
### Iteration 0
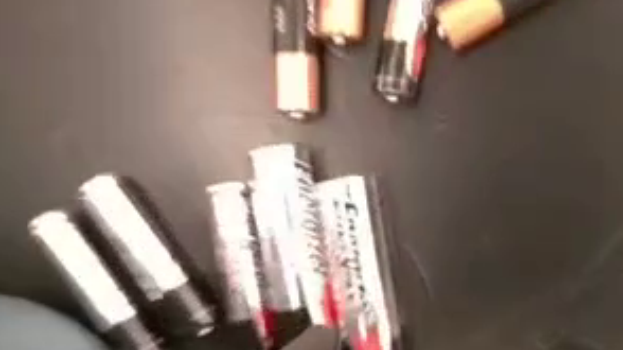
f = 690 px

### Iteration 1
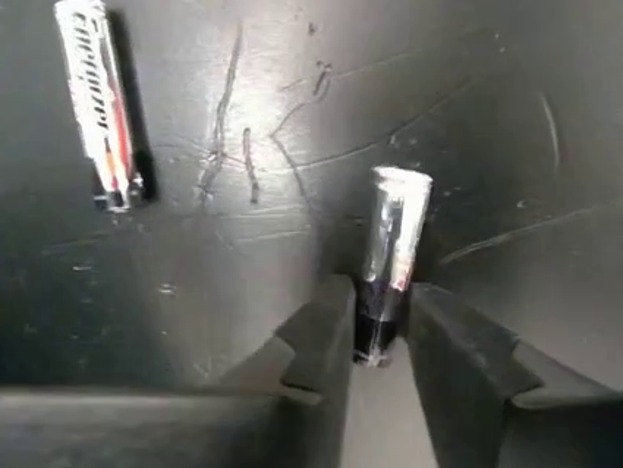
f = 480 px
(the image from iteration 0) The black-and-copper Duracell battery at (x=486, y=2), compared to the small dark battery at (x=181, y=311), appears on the right side in the image.
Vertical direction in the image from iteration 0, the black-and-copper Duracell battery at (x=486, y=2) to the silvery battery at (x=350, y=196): down.
